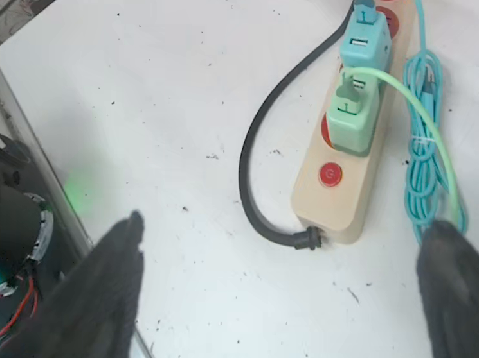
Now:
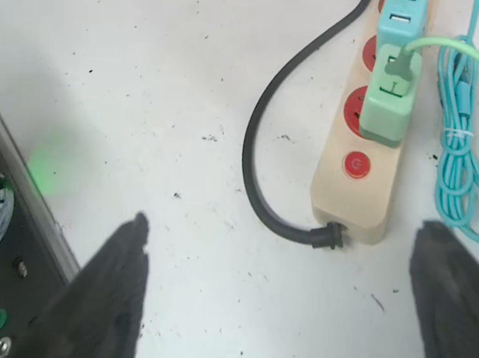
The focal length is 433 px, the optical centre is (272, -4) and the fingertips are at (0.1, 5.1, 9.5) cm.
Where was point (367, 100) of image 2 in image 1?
[329, 119]
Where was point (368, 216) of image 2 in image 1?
[340, 219]
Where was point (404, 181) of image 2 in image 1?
[378, 185]
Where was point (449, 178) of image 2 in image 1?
[415, 182]
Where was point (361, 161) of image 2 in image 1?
[334, 171]
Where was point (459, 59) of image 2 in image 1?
[421, 72]
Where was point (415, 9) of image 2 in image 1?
[372, 33]
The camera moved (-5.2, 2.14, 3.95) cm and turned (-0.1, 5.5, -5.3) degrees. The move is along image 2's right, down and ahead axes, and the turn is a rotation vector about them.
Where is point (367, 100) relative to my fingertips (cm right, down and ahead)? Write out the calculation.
In image 1: (329, 119)
Lens distortion: small
With the camera's turn undone = (329, 119) rotated by (0.1, -5.5, 5.3) degrees = (276, 120)
Parallax in x = 276 - 367 = -91 px
Pixels from centre = 276 - 272 = 4 px
Depth = (focal length · move right - pixels from centre · move ahead) / parallax = (433 · (-5.2) - 4 · 3.95) / (-91) = (-2251.6 - 15.8) / (-91) = -2267.4 / (-91) = 24.9 cm
Right of the camera ≈ 5.5 cm
Down from the camera ≈ 5.6 cm
Offset = (right, down, depth) - fingertips = (5.5, 5.6, 24.9) - (0.1, 5.1, 9.5) = (5.4, 0.5, 15.4) cm
Between the fingers? no
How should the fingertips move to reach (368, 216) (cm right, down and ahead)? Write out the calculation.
In image 1: (340, 219)
Lens distortion: small
With the camera's turn undone = (340, 219) rotated by (0.1, -5.5, 5.3) degrees = (277, 220)
Parallax in x = 277 - 368 = -91 px
Pixels from centre = 277 - 272 = 5 px
Depth = (focal length · move right - pixels from centre · move ahead) / parallax = (433 · (-5.2) - 5 · 3.95) / (-91) = (-2251.6 - 19.75) / (-91) = -2271.35 / (-91) = 25.0 cm
Right of the camera ≈ 5.6 cm
Down from the camera ≈ 11.8 cm
Offset = (right, down, depth) - fingertips = (5.6, 11.8, 25.0) - (0.1, 5.1, 9.5) = (5.5, 6.7, 15.5) cm
Between the fingers? no
